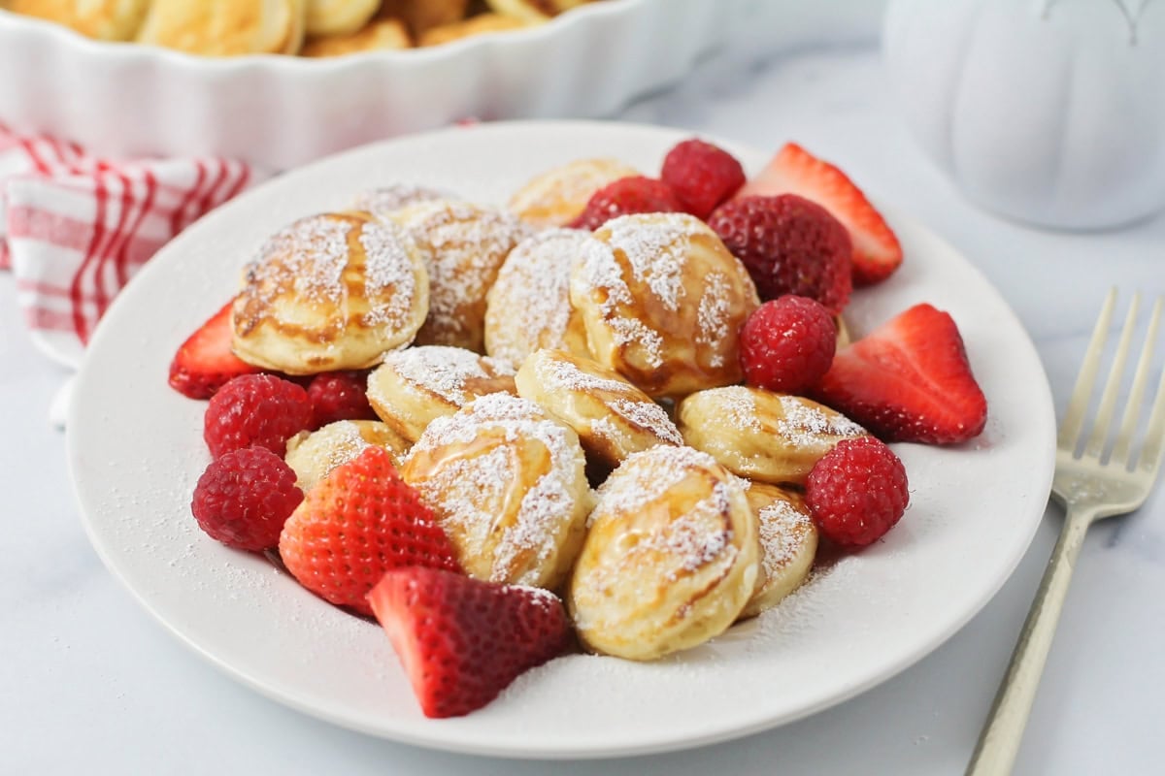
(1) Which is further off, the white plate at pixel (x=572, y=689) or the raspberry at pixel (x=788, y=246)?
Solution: The raspberry.
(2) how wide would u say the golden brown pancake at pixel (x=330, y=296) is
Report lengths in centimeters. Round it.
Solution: 5 cm.
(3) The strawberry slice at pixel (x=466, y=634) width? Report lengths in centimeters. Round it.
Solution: 4 cm.
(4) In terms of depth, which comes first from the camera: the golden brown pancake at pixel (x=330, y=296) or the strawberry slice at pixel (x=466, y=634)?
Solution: The strawberry slice.
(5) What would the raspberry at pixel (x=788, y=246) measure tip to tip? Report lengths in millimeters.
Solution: 40 mm.
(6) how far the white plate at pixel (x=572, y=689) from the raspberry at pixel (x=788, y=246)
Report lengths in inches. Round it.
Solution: 6 in.
